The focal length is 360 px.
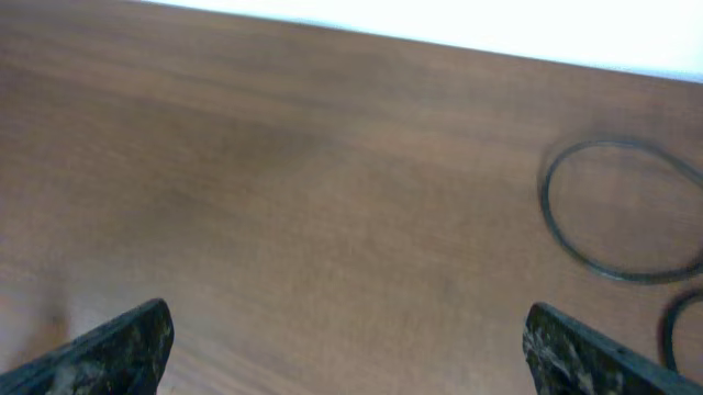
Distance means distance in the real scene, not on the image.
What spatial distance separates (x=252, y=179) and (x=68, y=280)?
0.233 m

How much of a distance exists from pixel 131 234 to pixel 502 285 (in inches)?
15.43

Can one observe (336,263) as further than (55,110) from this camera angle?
No

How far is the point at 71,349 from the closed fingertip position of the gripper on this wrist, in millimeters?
59

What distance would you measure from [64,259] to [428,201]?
16.23 inches

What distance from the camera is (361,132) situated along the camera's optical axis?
39.2cm

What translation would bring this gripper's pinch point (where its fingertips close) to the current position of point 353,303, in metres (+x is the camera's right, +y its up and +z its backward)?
(0.004, -0.065, -0.238)

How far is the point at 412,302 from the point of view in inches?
12.76

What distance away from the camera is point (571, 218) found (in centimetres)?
32.4

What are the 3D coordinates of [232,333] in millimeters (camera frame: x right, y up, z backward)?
(-112, -132, -342)

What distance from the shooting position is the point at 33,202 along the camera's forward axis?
43.8 cm

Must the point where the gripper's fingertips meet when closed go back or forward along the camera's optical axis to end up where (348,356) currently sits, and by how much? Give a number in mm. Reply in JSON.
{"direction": "forward", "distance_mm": 223}

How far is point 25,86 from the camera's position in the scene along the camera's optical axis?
51.3 cm

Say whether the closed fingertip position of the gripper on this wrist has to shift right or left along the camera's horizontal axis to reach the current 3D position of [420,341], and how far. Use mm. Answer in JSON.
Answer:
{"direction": "right", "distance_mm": 63}

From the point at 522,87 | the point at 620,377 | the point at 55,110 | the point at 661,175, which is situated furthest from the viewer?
the point at 55,110

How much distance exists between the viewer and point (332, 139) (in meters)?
0.395

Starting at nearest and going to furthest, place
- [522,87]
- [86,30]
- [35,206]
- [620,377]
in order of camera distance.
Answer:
[620,377] < [522,87] < [35,206] < [86,30]

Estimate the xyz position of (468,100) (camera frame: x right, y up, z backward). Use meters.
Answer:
(0.129, 0.103, -0.382)

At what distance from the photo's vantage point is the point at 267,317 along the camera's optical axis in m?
0.342

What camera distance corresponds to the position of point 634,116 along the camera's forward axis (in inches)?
13.59

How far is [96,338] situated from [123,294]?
1.202ft

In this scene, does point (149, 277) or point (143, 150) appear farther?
point (143, 150)

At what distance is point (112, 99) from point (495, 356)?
0.544 metres

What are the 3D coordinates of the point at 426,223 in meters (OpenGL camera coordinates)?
(0.075, -0.027, -0.346)

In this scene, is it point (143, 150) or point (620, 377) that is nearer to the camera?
point (620, 377)

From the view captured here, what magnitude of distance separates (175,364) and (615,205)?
439mm

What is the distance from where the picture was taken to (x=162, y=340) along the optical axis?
0.297 ft
